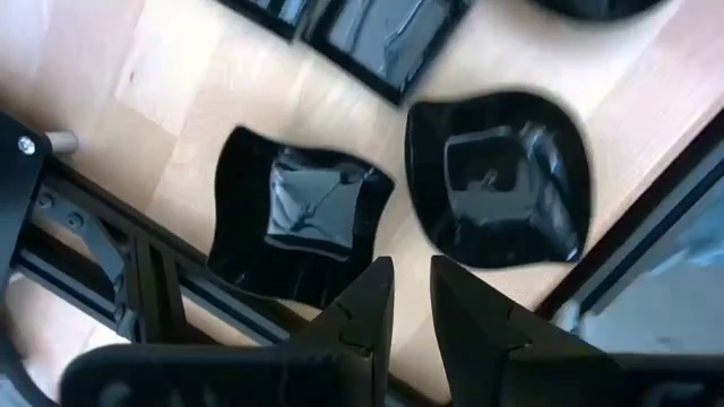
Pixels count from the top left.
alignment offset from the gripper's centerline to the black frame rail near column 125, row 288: Left: 14 centimeters / down: 5 centimeters
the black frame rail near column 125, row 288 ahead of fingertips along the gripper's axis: 7 centimeters
